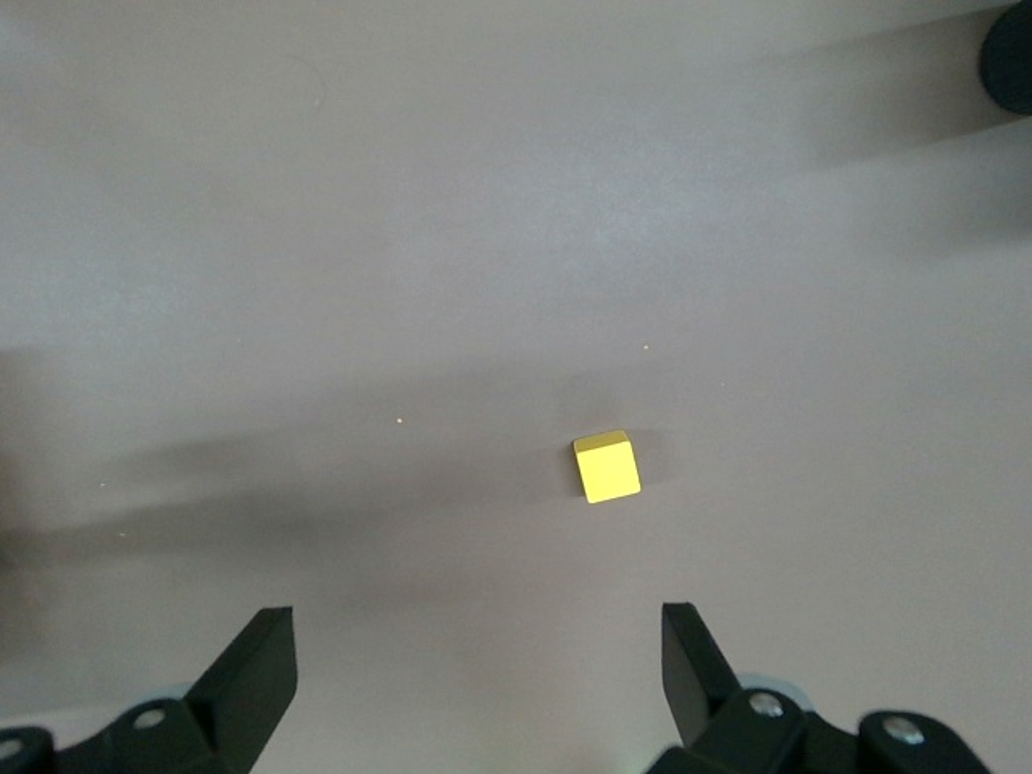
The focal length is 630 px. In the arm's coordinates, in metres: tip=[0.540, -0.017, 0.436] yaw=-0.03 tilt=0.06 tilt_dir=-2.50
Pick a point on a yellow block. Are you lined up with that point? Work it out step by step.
Yellow block: pixel (607, 466)
Spot straight below the gripper: (526, 381)
Error right in the image ≈ 0.072 m
Error up in the image ≈ -0.071 m
Image right, in the arm's axes = (cos(yaw), sin(yaw)) = (cos(-0.03), sin(-0.03)) = (1.000, -0.030)
Image up, in the arm's axes = (-sin(yaw), cos(yaw)) = (0.030, 1.000)
Move = error right × image right + error up × image up = 0.072 × (1.000, -0.030) + (-0.071) × (0.030, 1.000) = (0.070, -0.073) m
Goal = tip + move = (0.540, -0.017) + (0.070, -0.073) = (0.610, -0.090) m
Distance to move = √(0.070² + (-0.073)²) = 0.101 m
Lined up (within 0.02 m)? 0.101 ≥ 0.02, so no
